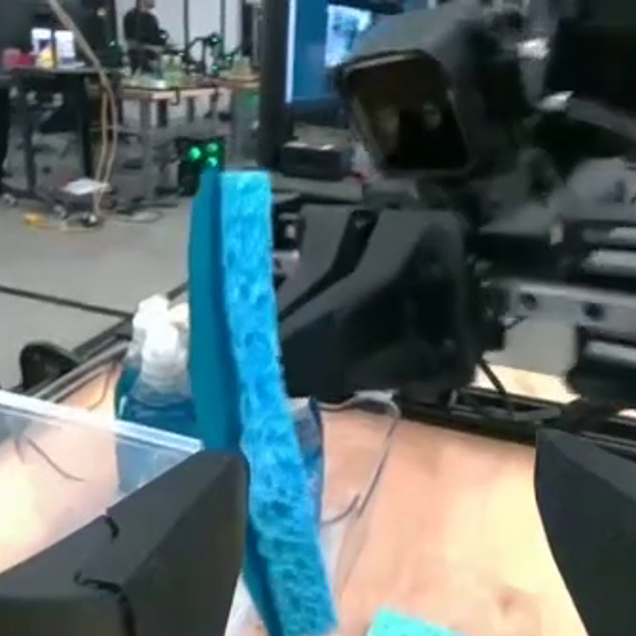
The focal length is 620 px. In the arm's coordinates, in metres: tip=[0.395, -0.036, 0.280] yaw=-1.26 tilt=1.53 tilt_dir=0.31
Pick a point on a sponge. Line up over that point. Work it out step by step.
Sponge: pixel (258, 436)
Spot straight below the gripper: below the picture
Offset right in the picture ≈ -0.024 m
Offset up in the picture ≈ 0.018 m
Picture right, in the arm's axes = (cos(yaw), sin(yaw)) = (cos(-1.26), sin(-1.26)) = (0.306, -0.952)
Picture up, in the arm's axes = (-sin(yaw), cos(yaw)) = (0.952, 0.306)
Move = offset right × picture right + offset up × picture up = -0.024 × (0.306, -0.952) + 0.018 × (0.952, 0.306) = (0.010, 0.028) m
New position = tip + move = (0.395, -0.036) + (0.010, 0.028) = (0.405, -0.008) m
Distance to move = √(0.010² + 0.028²) = 0.030 m
Lined up to begin with (within 0.02 m)? 0.030 ≥ 0.02, so no
